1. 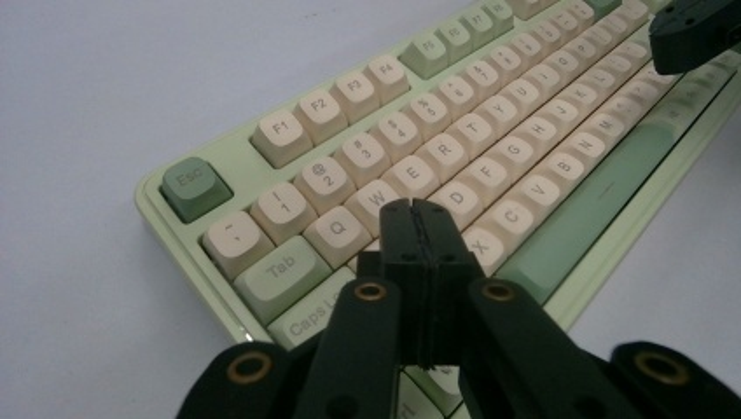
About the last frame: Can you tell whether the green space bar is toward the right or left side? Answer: Right
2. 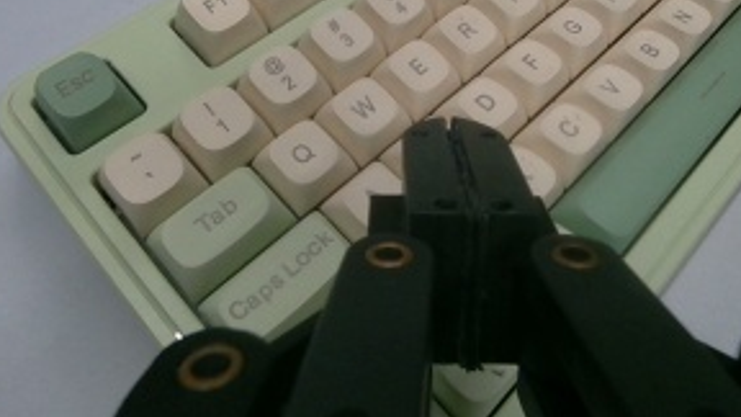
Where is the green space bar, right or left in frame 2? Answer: Right
